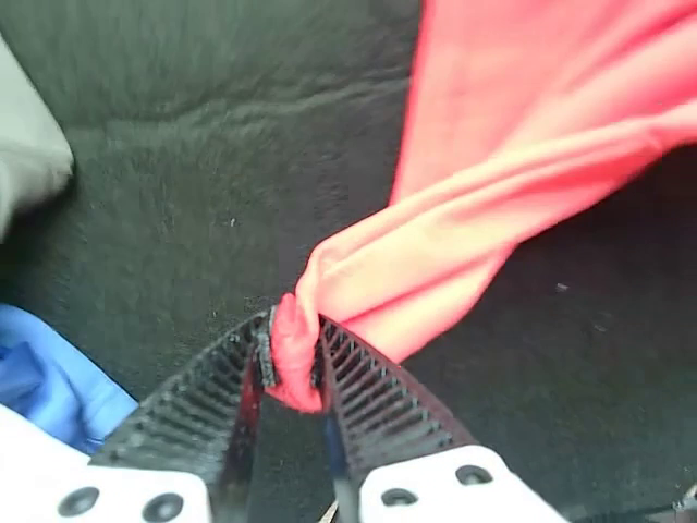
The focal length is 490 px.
> Work out which of point [452, 495] and point [366, 43] is closer to the camera.
point [452, 495]
> Distance of the blue garment at pixel [44, 381] from the lens in cm? Digits only.
22.6
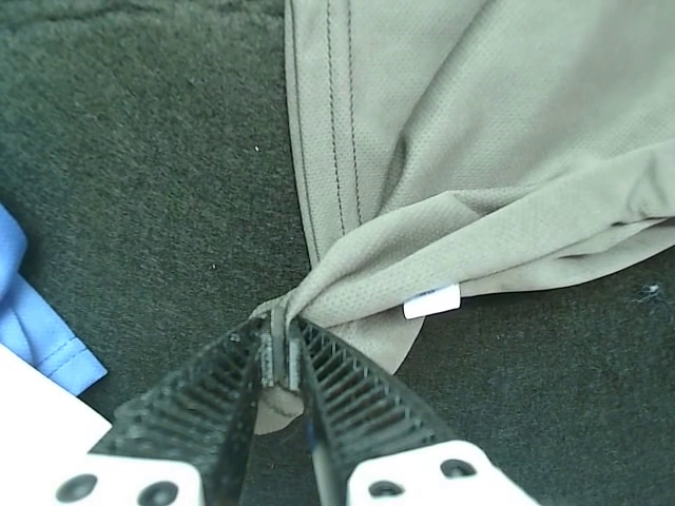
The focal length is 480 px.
> Distance of the grey shirt at pixel [475, 158] from the lens in cm? Digits only.
15.3
